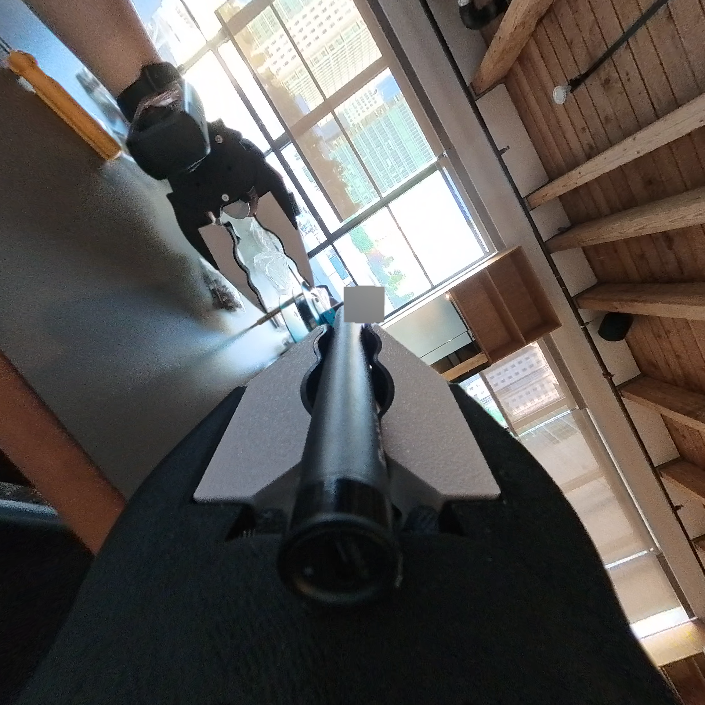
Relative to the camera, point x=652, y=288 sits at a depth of 8 feet.
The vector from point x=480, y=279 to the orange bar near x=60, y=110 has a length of 12 feet.
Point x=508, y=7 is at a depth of 7 feet.
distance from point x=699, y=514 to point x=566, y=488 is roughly 5 feet
